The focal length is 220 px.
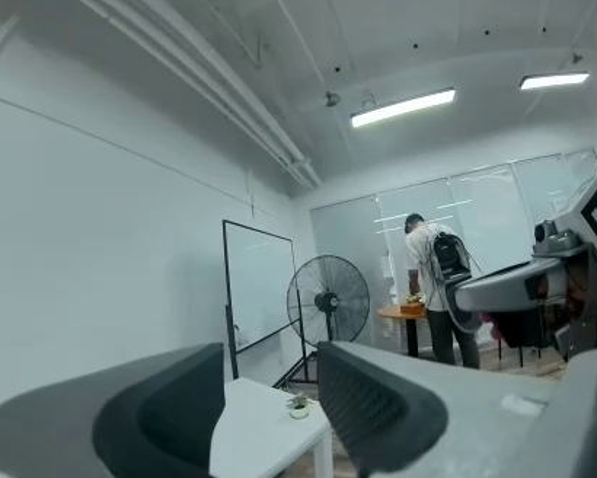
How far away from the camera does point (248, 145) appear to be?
2.600 m

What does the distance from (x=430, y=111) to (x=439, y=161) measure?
2.782 ft

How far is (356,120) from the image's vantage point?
2164 millimetres

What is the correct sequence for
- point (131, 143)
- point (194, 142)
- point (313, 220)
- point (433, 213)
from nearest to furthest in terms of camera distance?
point (131, 143), point (194, 142), point (433, 213), point (313, 220)

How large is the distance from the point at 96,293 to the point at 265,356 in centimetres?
166.0

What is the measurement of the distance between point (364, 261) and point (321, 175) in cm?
148.9

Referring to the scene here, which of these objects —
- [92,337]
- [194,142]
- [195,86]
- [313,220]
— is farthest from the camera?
[313,220]

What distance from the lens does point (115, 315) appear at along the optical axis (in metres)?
0.854

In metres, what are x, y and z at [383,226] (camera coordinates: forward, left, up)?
(3.031, -1.196, 0.170)

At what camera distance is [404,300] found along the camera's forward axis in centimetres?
281.6

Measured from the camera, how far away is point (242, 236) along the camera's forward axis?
1569 millimetres

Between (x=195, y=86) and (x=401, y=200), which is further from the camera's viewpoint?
(x=401, y=200)

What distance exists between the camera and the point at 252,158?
263.4cm

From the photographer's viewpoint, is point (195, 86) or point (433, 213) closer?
point (195, 86)

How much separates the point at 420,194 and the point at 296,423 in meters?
3.089

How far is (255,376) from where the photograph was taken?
1.799 m

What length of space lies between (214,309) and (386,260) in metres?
2.335

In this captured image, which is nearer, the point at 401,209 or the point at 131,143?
the point at 131,143

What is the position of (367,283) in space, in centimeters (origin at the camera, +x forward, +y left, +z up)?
(300.3, -96.4, -61.4)

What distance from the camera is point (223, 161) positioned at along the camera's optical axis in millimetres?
2040

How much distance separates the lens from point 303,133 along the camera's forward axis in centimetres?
282.9

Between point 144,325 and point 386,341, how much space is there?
2.896m

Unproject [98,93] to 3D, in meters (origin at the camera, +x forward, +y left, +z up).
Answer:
(0.867, 1.205, 0.913)
